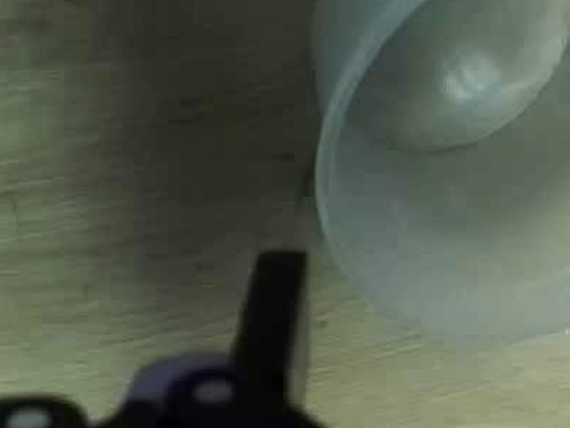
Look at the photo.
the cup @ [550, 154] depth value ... 32 centimeters
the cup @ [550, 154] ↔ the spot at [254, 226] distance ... 10 centimeters
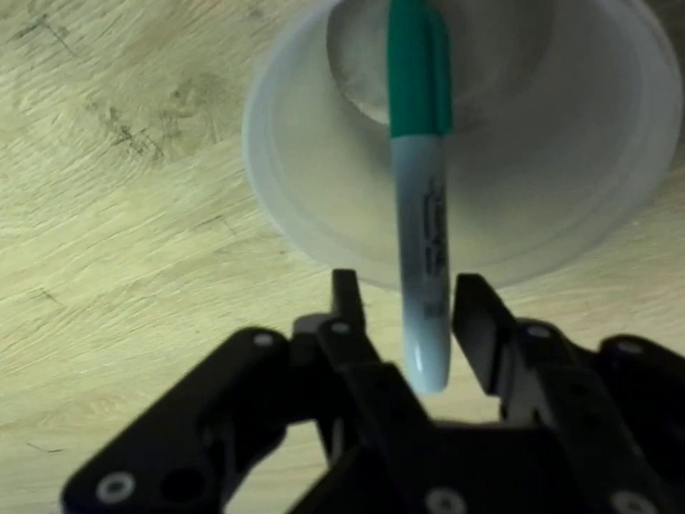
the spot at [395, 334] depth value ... 34 centimeters
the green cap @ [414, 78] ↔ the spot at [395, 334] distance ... 21 centimeters
